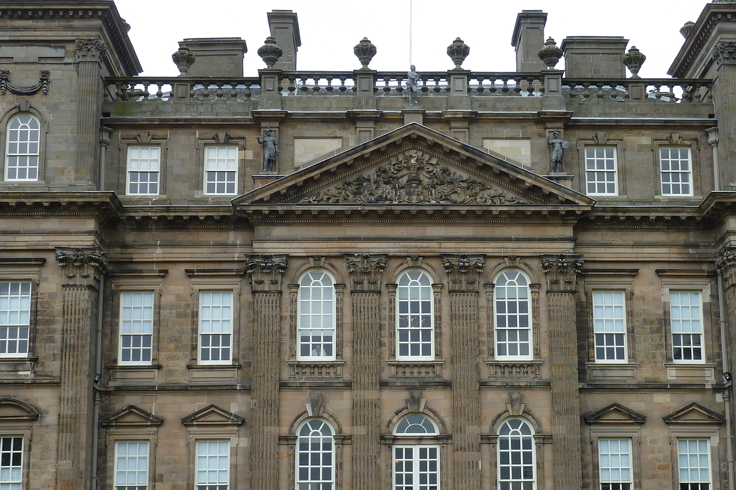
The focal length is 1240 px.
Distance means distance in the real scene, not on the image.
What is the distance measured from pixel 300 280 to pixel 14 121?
1081 cm

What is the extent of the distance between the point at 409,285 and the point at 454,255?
178cm

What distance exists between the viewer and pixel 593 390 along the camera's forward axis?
40.6 m

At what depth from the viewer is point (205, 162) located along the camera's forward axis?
42712 mm

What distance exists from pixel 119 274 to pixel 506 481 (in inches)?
570

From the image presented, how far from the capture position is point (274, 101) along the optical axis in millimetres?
42622

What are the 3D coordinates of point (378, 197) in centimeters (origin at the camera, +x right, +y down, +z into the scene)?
(36, -157, 4103)

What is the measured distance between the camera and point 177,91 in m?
43.5

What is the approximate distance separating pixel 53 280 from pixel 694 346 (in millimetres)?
21154

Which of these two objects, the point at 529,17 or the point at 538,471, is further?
the point at 529,17

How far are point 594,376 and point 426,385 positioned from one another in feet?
18.6

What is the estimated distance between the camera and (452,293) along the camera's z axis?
4047cm

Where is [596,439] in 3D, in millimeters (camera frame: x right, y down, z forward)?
(7475, 6362, 40221)

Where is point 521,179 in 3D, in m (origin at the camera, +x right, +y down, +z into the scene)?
(5.01, -2.14, 40.59)

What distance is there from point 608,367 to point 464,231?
259 inches

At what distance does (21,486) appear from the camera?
38.7 meters

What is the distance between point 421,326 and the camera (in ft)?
133

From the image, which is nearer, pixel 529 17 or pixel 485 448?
pixel 485 448

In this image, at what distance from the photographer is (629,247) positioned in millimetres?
41793

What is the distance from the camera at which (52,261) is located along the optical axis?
132ft
